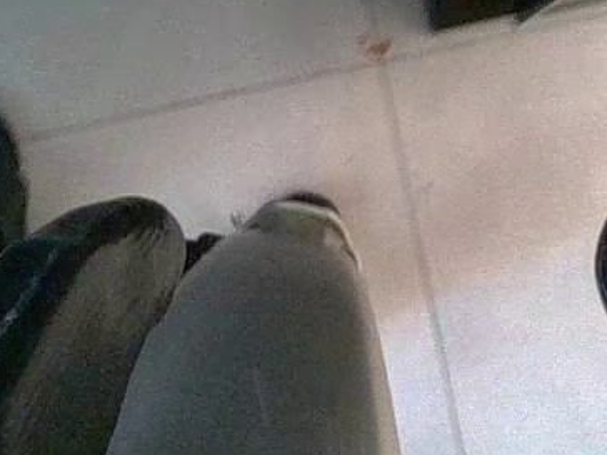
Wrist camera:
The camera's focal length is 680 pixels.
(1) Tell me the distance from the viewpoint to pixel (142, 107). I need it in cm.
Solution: about 59.2 cm
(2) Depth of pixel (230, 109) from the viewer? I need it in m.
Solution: about 0.591 m
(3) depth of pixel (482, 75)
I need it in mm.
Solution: about 576 mm
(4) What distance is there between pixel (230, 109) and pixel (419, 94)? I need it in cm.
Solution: about 16.6 cm
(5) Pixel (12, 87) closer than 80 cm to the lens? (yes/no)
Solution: yes
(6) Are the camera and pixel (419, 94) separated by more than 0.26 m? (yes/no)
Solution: yes
